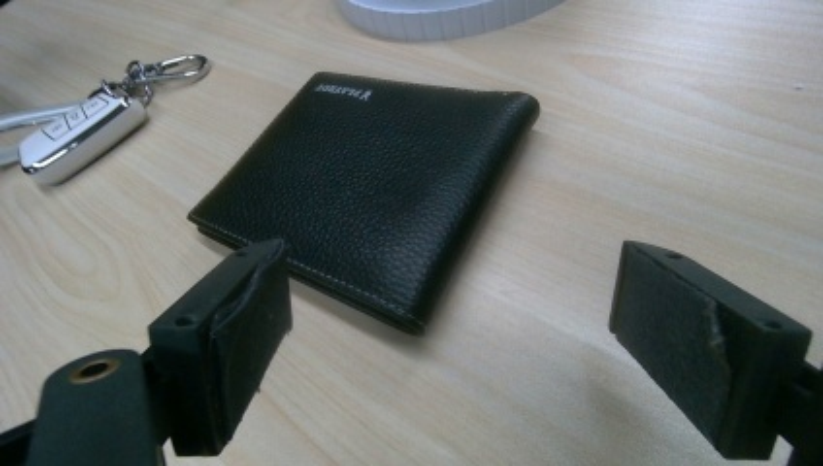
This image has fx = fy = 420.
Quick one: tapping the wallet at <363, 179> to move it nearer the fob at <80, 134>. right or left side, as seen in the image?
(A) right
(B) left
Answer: A
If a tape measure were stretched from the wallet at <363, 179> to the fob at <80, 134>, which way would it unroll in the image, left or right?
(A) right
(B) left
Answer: B
